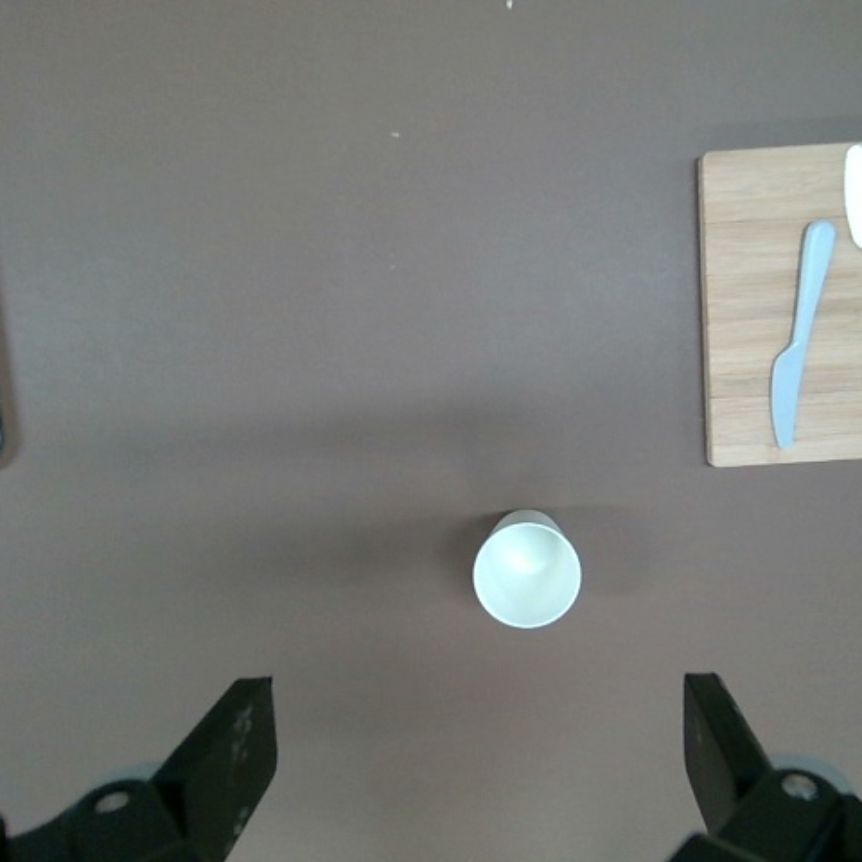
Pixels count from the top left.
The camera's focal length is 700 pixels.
- Approach-axis distance from fingertips to the cup at (527, 566), please. Give it in m.
- about 0.379 m
- L/R offset to the cup at (527, 566) from the tips? Give it in m.
- 0.016 m to the right
